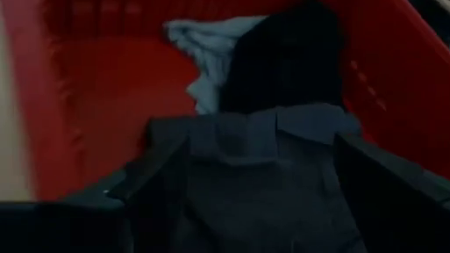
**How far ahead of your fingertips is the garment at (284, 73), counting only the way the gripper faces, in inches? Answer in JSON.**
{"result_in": 12.3}

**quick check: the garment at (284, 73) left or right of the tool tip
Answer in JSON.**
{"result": "right"}

